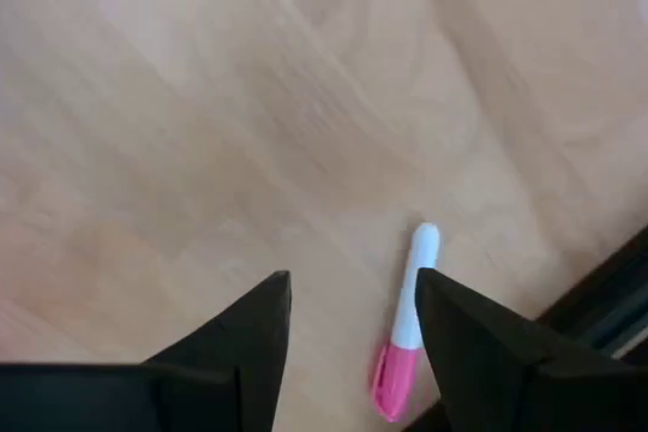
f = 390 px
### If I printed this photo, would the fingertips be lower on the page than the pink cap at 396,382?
no

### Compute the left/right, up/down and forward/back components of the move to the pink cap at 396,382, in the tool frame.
right 0.027 m, then down 0.073 m, then forward 0.040 m

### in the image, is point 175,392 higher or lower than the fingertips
lower

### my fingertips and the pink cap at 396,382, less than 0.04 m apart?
no

